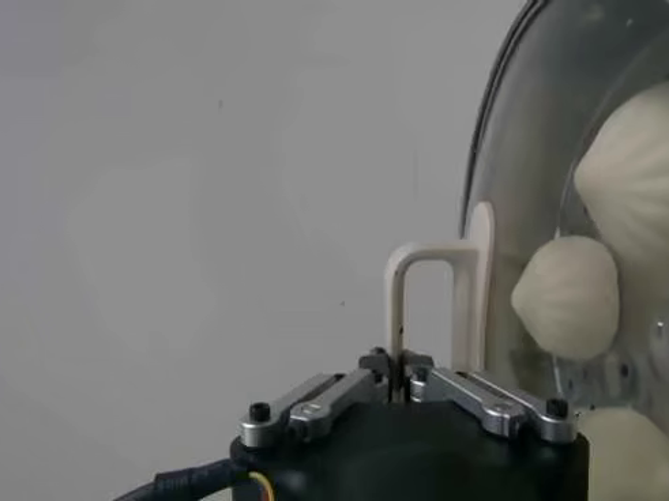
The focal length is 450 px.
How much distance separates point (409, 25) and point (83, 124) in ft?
1.204

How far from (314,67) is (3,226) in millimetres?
390

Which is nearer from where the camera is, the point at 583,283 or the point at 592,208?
the point at 592,208

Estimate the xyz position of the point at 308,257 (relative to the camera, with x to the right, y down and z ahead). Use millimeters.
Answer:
(-29, 9, 523)

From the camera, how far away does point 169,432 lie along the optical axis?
22.48 inches

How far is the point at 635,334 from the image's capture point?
0.226 m

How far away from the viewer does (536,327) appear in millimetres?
265

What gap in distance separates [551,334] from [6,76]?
58.0cm

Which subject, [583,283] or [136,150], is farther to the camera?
[136,150]

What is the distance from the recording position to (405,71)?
0.483 m

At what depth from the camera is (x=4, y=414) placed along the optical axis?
570 millimetres

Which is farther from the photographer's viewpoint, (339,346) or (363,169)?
(339,346)

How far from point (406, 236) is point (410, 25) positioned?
0.228 m

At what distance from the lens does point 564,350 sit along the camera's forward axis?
25.5 cm

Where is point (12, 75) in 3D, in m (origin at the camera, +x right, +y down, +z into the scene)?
(-0.337, -0.184, 0.497)

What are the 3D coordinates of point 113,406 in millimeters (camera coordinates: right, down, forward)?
(-269, 191, 566)

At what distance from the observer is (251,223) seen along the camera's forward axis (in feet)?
1.699

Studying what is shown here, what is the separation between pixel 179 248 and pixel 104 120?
157 mm

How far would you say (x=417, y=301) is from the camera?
1.742ft

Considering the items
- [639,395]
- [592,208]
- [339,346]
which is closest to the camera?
[592,208]

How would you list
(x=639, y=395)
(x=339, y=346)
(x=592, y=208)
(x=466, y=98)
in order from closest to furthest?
(x=592, y=208), (x=639, y=395), (x=466, y=98), (x=339, y=346)

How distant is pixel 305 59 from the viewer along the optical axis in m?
0.484

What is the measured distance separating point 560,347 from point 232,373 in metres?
0.406
